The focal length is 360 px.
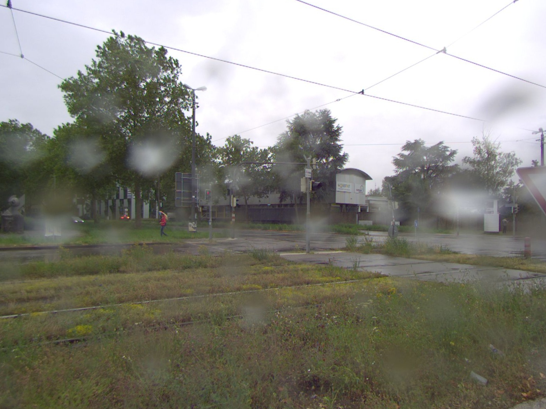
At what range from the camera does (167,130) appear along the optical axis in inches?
1310

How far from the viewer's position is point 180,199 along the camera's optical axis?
2875 cm

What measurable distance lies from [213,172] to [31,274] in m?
58.6

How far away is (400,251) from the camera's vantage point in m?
14.5

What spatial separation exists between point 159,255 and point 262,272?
3.52 meters

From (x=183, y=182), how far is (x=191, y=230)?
387 cm

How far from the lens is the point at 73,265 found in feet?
28.8

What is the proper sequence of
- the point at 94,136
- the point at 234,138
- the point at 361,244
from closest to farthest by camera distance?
the point at 361,244
the point at 94,136
the point at 234,138

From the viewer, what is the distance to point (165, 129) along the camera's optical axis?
107ft

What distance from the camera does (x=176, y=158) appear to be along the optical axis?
33.9 metres

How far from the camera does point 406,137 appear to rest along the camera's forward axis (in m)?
78.7

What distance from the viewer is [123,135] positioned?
32.0 meters

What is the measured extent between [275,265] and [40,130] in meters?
72.1

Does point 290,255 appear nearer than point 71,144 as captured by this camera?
Yes

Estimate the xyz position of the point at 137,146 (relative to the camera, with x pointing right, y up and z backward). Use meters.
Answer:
(-13.92, 5.69, -36.75)

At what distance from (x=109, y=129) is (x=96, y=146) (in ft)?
9.88

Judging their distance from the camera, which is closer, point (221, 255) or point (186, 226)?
point (221, 255)

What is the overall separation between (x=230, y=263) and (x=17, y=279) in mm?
5234

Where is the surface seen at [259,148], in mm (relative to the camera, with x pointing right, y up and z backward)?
(-2225, 8514, -57326)

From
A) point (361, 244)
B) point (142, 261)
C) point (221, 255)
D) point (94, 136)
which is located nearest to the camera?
point (142, 261)

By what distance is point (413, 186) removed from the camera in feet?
165

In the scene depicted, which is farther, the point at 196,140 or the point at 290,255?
the point at 196,140

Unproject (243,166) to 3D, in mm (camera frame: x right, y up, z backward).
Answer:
(-4603, 5638, -55276)
